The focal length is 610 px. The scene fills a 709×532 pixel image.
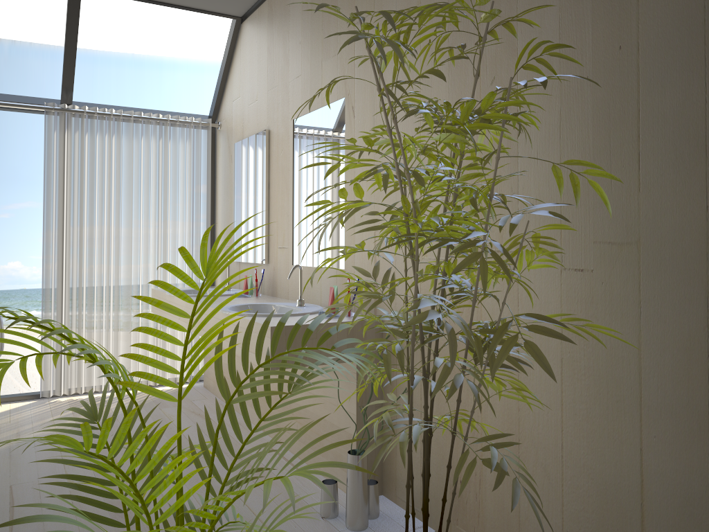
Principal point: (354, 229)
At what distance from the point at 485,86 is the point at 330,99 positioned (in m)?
1.22

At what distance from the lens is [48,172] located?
433 centimetres

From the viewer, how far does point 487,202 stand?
1.32 metres

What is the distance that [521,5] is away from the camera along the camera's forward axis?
2.01 m

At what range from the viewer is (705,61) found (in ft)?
4.82

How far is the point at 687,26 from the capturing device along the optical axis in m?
1.51

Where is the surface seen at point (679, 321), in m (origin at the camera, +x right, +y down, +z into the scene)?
(0.80, 0.23, 1.52)

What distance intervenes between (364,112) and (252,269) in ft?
5.67

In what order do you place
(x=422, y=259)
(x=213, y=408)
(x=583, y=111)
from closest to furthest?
1. (x=583, y=111)
2. (x=422, y=259)
3. (x=213, y=408)

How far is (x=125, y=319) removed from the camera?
456cm

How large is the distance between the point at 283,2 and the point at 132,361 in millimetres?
2801

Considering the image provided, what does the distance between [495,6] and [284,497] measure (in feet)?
7.12

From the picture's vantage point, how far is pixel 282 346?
2.49m

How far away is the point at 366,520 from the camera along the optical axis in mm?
2381

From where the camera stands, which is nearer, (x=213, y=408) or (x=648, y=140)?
(x=648, y=140)

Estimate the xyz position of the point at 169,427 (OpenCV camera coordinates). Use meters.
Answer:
(-1.11, 1.19, 3.69)

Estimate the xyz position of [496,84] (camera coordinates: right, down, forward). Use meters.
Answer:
(0.49, -0.50, 2.10)

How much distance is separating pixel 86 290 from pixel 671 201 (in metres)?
4.04

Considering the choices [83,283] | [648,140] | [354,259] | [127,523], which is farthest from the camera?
[83,283]

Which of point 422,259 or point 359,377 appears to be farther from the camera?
point 422,259

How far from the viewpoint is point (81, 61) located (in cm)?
1389

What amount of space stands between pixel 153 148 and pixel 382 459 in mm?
3077

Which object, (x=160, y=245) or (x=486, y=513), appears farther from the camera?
(x=160, y=245)
